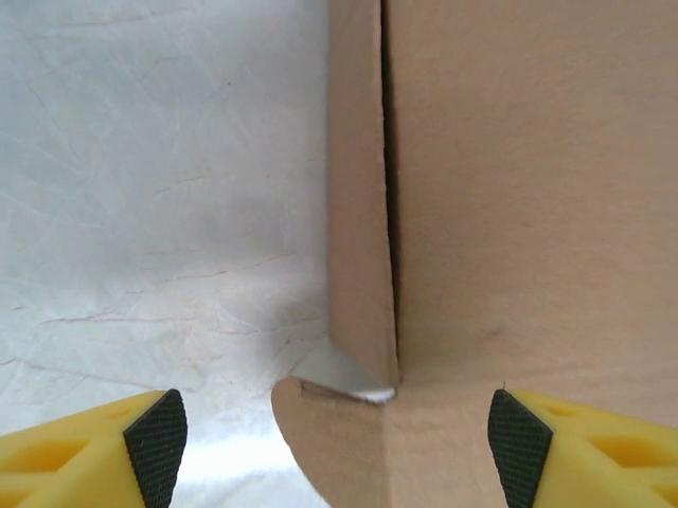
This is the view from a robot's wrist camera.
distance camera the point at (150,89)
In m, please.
0.141 m

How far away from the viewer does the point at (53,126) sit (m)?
0.136 m

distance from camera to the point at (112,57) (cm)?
13.8 cm

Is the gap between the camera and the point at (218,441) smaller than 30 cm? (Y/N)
Y

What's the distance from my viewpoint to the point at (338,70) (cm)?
14.8 cm

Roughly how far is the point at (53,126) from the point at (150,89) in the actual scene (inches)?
1.3 in

